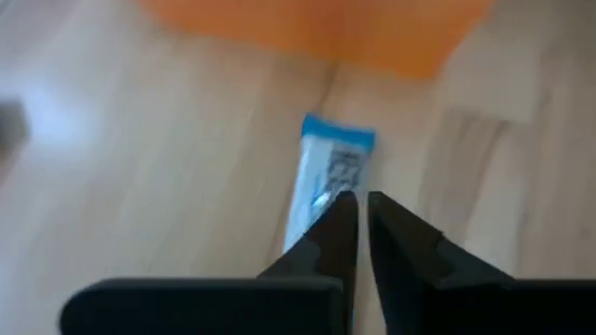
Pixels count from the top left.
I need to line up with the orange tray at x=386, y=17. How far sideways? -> right: 0.4in
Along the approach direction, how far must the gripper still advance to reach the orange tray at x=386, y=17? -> around 1.7in
